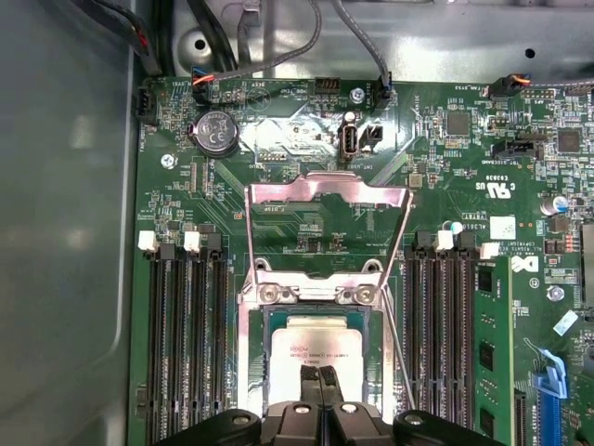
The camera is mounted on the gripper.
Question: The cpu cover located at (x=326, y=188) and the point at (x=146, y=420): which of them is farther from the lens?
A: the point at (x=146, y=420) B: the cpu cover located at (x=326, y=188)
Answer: A

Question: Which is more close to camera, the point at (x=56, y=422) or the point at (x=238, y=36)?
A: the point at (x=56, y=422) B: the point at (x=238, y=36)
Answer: A

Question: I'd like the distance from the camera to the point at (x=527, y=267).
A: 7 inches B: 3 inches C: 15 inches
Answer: A

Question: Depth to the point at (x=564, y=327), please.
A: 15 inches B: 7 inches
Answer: B

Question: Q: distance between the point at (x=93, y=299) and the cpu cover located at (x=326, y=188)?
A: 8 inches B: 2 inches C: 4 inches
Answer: C

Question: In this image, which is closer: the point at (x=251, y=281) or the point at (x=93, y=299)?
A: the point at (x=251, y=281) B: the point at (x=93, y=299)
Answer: B

